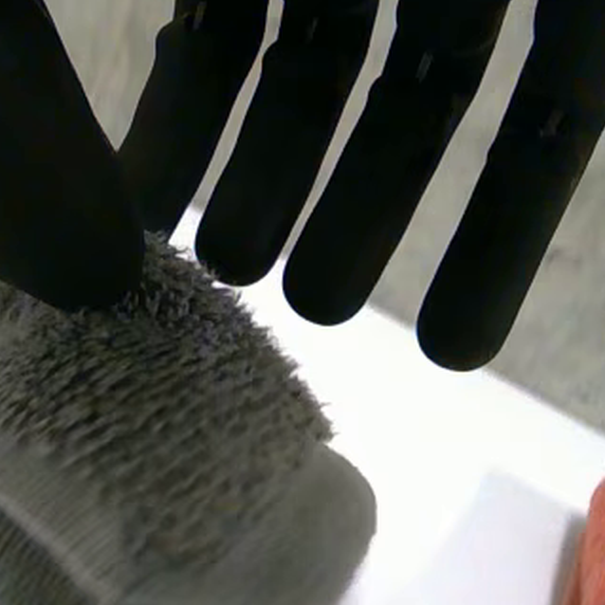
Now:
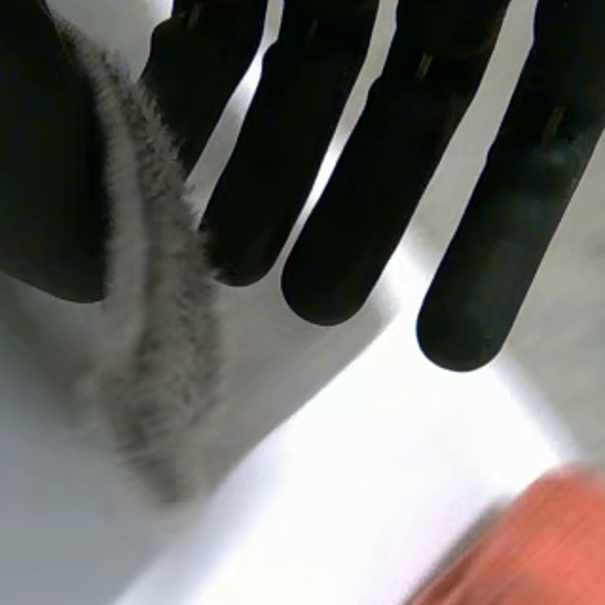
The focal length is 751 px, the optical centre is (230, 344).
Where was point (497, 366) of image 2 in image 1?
[512, 388]
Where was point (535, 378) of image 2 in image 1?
[548, 384]
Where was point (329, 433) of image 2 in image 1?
[414, 532]
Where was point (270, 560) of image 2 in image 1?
out of view
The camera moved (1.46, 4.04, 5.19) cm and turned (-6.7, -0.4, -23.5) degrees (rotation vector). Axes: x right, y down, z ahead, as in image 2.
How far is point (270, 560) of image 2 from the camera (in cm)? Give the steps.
Match in image 1: out of view, so can't triangulate
Depth by eye ≈ 24.3 cm
